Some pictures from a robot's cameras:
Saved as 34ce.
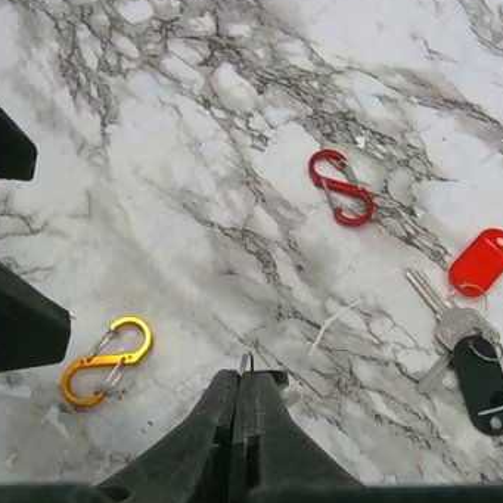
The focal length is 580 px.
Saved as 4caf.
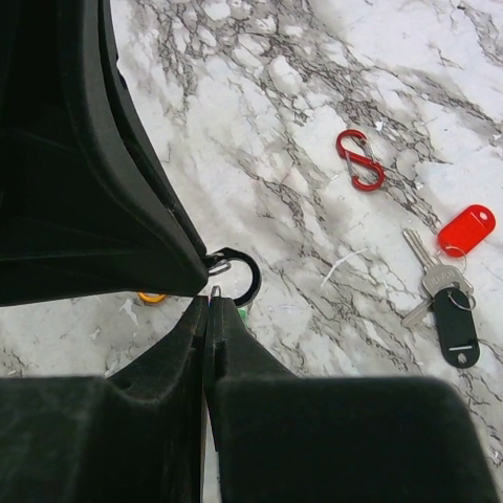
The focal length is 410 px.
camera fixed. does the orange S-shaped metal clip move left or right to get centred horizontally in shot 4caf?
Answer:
left
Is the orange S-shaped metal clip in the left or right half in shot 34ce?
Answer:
left
